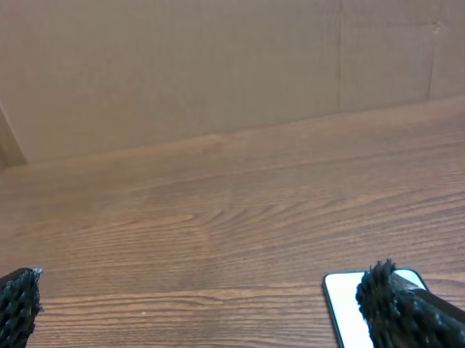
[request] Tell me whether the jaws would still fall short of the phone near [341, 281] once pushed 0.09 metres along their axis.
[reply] yes
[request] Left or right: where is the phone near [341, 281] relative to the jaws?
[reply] right
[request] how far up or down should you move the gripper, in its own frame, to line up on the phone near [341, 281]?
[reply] down: 0.134 metres
